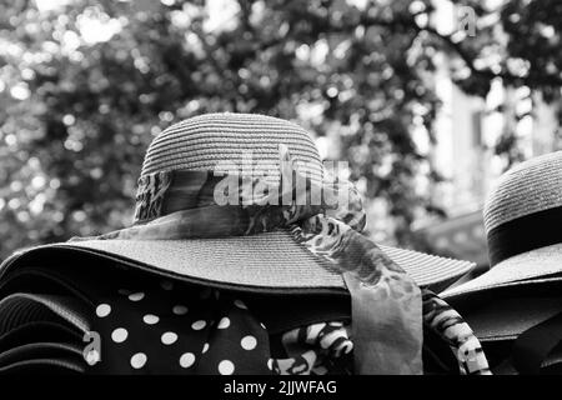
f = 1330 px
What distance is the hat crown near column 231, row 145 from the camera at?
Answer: 130.6 centimetres from the camera.
